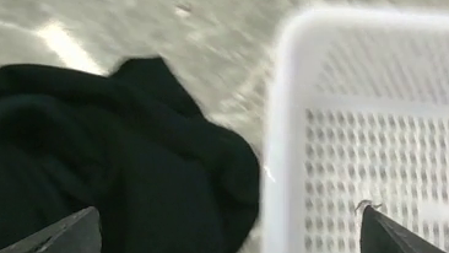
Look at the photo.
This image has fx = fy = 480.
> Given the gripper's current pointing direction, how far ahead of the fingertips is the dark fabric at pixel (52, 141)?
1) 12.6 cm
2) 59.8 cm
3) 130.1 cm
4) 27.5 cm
1)
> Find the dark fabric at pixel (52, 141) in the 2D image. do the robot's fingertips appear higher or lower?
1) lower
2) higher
1)
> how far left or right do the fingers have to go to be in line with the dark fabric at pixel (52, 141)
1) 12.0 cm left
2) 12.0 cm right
1)
